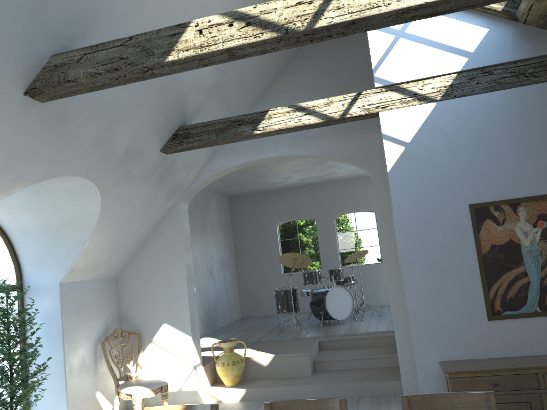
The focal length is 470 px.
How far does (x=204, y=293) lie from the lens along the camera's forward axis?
9386 millimetres

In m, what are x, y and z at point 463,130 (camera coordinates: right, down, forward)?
(1.77, -0.69, 4.40)

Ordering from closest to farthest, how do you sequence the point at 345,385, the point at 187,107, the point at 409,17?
1. the point at 409,17
2. the point at 187,107
3. the point at 345,385

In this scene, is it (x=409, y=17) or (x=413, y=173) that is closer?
(x=409, y=17)

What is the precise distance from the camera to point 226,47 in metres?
2.90

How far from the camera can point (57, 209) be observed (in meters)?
5.03

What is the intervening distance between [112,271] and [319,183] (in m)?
5.97

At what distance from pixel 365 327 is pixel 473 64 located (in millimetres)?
4820

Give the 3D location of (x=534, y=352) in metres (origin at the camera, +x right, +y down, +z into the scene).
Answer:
(2.26, 1.27, 4.10)

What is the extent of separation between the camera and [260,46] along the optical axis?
292 cm

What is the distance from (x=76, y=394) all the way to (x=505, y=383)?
447 centimetres

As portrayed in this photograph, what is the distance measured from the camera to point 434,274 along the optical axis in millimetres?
4349

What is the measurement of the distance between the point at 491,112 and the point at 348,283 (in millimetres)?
5421

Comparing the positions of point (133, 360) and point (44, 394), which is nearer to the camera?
point (44, 394)

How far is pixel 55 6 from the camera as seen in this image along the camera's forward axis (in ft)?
9.75

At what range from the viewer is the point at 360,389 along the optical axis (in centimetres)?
589

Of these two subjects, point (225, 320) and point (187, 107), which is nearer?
point (187, 107)

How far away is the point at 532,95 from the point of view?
4.28 metres

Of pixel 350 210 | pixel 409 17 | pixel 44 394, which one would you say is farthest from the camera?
pixel 350 210

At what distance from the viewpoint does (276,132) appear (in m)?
4.94

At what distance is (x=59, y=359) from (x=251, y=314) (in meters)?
6.36

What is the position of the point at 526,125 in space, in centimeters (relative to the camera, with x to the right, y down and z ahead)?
(228, -72, 427)

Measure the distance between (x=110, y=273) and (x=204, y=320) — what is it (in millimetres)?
3313
